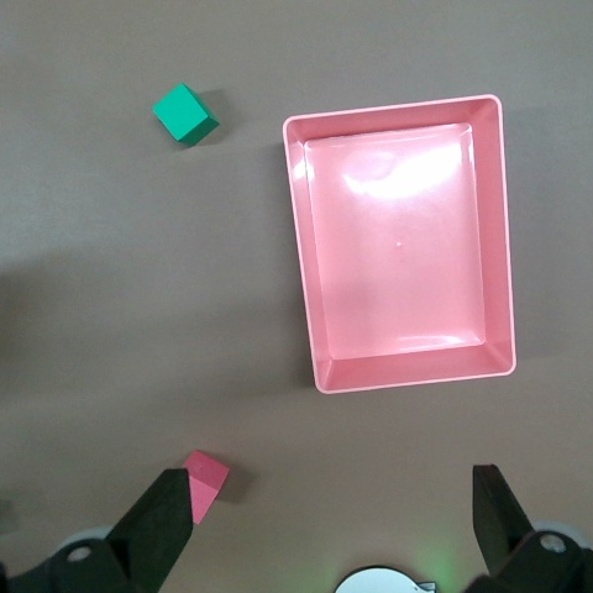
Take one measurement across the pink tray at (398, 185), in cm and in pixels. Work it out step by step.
Real size ≈ 32.3 cm
Opposite edges: (391, 107), (420, 382)
Apparent size = √((420 - 391)² + (382 - 107)²) = 277 px
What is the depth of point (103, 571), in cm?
9.7
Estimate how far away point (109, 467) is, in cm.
69.9
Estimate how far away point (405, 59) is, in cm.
59.5
